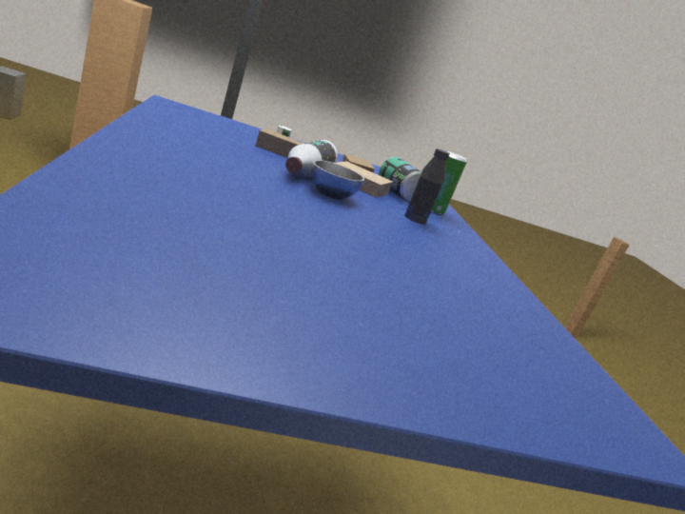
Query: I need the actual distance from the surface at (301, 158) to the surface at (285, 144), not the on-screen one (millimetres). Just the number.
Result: 181
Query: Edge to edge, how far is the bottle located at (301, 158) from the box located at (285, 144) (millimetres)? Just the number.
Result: 7
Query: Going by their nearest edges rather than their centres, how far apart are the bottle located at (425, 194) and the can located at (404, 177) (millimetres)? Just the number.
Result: 92
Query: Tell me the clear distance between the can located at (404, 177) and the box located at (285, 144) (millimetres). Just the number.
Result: 175
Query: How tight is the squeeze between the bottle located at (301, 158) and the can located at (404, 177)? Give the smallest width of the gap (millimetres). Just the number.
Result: 118
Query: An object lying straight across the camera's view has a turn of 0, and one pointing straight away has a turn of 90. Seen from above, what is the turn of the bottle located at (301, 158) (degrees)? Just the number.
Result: 74
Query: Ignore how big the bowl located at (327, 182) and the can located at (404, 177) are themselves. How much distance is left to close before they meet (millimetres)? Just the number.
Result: 152
